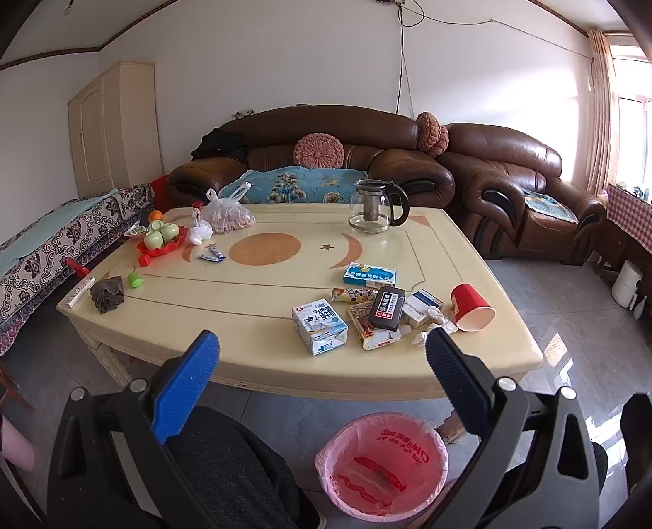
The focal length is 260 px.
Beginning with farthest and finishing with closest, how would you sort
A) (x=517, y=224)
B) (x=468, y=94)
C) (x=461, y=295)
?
(x=468, y=94)
(x=517, y=224)
(x=461, y=295)

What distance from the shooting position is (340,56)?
162.5cm

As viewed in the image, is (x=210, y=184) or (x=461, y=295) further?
(x=210, y=184)

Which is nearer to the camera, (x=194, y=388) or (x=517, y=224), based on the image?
(x=194, y=388)

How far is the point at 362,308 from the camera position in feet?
1.521

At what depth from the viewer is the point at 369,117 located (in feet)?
5.583

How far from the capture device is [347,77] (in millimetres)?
1726

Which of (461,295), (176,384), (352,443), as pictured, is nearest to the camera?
(176,384)

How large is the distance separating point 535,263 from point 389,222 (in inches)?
60.47

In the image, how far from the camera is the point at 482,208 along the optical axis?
129.6cm

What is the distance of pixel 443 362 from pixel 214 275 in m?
0.606

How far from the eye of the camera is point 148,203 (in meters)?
1.725

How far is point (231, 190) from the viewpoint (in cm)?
146.9

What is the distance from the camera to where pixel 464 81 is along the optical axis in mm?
1564

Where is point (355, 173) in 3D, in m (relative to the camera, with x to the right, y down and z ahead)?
(0.198, -0.601, 1.606)

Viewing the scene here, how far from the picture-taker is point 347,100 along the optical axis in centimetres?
184.2

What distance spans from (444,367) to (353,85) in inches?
90.05

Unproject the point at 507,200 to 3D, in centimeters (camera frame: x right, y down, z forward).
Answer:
(113.2, -39.1, 125.5)

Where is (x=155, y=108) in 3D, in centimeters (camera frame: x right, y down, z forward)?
(-188.9, -172.6, 194.6)

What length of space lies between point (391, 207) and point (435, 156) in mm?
1392

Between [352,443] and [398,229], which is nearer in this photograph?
[352,443]

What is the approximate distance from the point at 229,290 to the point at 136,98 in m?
2.682

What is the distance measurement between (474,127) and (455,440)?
215.4 cm
